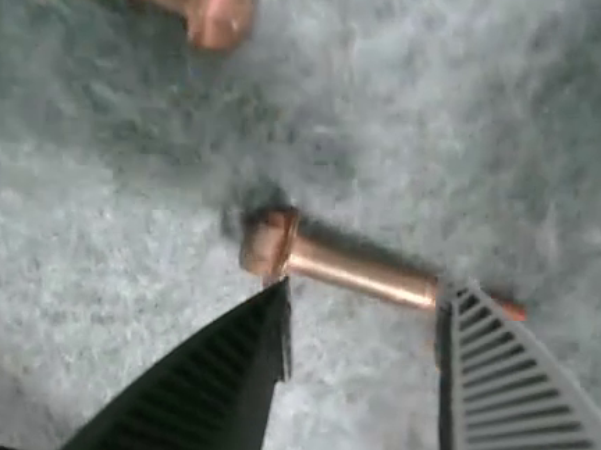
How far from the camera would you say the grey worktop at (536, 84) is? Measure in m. It's roughly 0.141 m from the lens.
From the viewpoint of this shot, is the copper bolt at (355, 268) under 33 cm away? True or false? true
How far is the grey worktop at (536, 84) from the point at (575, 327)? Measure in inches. Around 2.6 in, point to point.
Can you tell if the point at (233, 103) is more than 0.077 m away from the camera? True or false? true
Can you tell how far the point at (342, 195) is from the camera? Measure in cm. Its depth is about 15.1 cm.
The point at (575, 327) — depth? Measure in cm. It's about 16.3 cm away.
